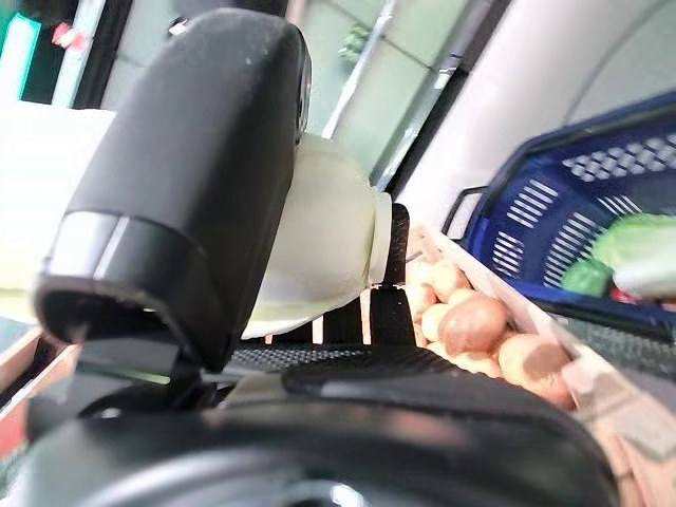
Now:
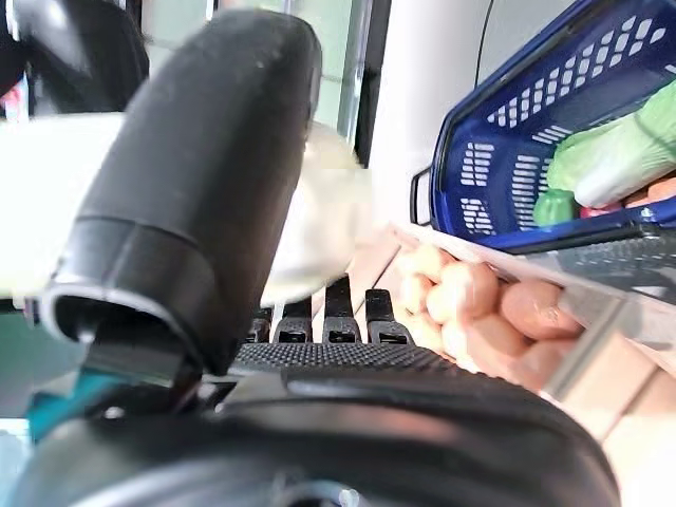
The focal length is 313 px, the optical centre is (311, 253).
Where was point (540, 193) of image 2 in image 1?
[579, 258]
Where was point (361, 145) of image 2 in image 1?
[423, 138]
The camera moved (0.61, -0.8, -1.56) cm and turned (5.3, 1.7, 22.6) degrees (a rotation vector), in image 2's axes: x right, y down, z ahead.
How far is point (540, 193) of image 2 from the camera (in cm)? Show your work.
Match in image 1: (579, 258)
Lens distortion: small
Corrected for the turn = (579, 258) rotated by (-5.3, -1.7, -22.6) degrees = (549, 187)
Shift in x = 549 - 540 = 9 px, too small to triangulate
Depth by eye ≈ 61.6 cm
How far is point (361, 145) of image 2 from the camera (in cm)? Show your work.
Match in image 1: (423, 138)
Lens distortion: small
Corrected for the turn = (423, 138) rotated by (-5.3, -1.7, -22.6) degrees = (364, 139)
Shift in y = 139 - 145 = -6 px, too small to triangulate
Depth by eye ≈ 128.5 cm
